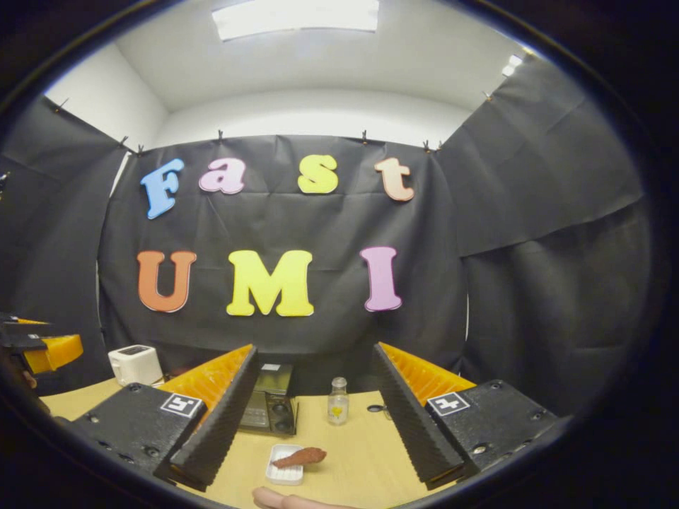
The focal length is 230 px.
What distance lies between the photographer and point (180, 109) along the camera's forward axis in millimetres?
1451

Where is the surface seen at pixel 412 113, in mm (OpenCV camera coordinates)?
(808, -1630, 1830)

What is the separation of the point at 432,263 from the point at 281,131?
1.15 metres

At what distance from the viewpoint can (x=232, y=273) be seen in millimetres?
861

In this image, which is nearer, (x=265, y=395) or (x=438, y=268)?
(x=265, y=395)

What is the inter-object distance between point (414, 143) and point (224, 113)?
1.63 meters

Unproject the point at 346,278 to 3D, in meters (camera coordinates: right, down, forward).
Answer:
(0.029, 0.114, 0.941)

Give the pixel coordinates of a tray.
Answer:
[280,474]

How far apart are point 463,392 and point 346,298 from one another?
85.5 cm

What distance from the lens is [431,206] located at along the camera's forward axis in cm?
112.4

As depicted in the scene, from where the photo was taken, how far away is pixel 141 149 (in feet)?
2.39

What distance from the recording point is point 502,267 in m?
0.78

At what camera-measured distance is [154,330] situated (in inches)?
26.64

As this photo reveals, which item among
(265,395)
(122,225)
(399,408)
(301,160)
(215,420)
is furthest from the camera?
(301,160)

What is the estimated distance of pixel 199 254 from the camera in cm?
83.3

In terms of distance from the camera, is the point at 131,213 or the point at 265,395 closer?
the point at 265,395

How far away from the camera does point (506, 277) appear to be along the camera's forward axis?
2.475ft

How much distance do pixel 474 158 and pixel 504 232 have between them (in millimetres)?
467
